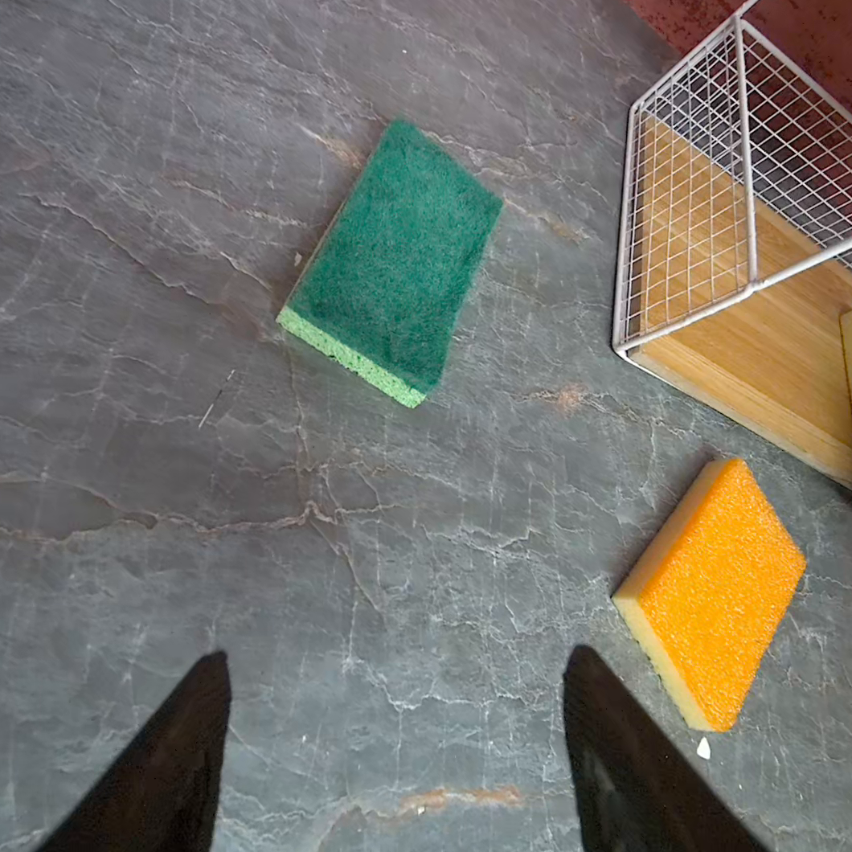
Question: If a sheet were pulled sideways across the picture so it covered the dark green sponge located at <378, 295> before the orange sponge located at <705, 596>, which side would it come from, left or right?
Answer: Left.

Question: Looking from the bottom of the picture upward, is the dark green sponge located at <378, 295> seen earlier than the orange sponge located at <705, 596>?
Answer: No.

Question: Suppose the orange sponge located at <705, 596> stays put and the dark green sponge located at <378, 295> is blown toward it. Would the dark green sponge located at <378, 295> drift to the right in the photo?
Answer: Yes.

